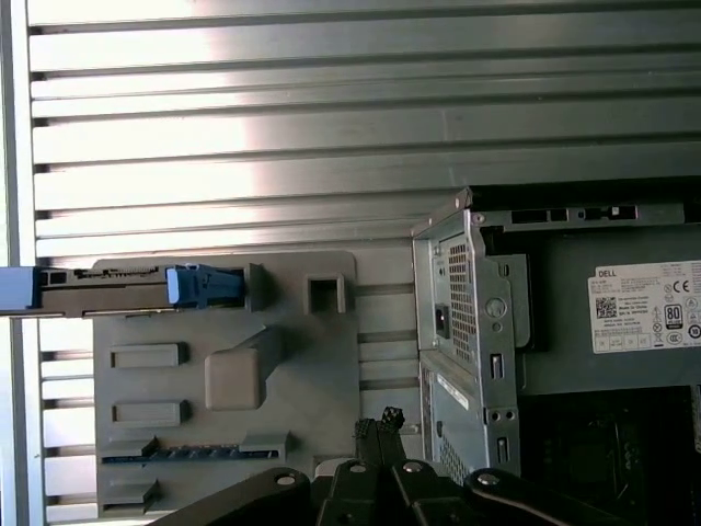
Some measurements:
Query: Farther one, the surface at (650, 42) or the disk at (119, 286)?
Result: the surface at (650, 42)
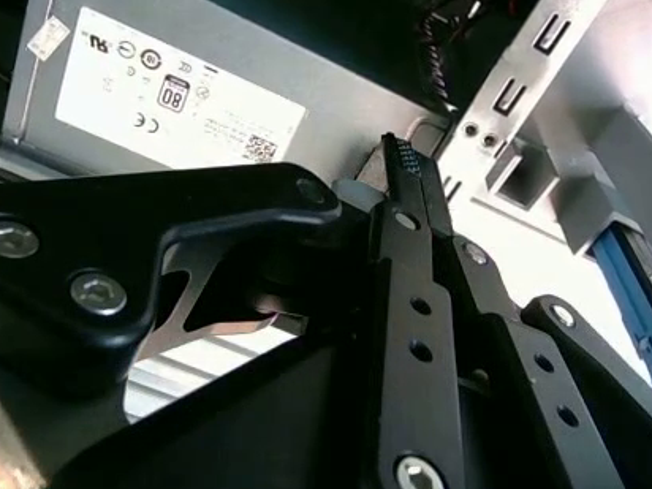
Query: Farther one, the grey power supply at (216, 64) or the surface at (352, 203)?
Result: the grey power supply at (216, 64)
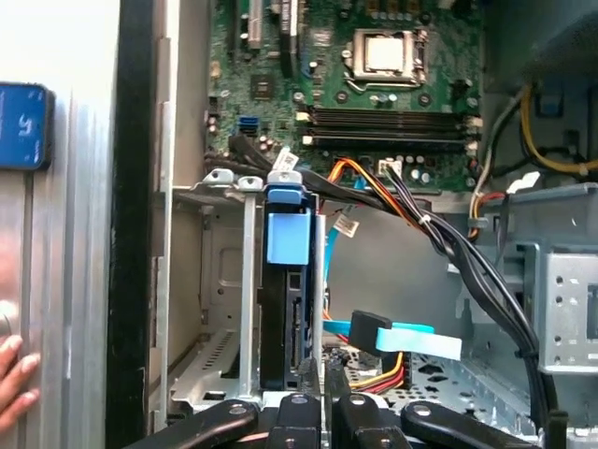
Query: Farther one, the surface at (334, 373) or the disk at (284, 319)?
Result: the disk at (284, 319)
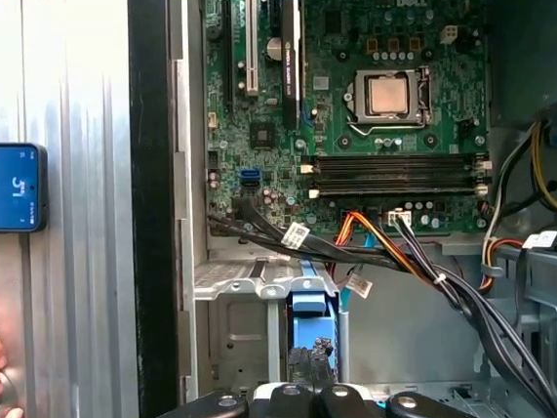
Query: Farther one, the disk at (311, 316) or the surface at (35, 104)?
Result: the surface at (35, 104)
